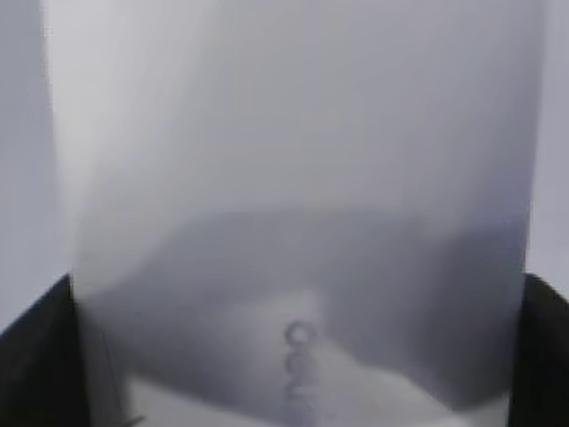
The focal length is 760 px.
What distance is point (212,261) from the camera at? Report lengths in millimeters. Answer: roughly 100 mm
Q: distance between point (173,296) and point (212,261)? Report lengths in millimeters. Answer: roughly 7 mm
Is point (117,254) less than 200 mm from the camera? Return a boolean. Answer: true
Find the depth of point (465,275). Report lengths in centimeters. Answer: roughly 10.2 cm
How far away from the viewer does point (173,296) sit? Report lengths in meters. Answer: roughly 0.102 m
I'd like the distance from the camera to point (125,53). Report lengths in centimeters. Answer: roughly 9.1 cm
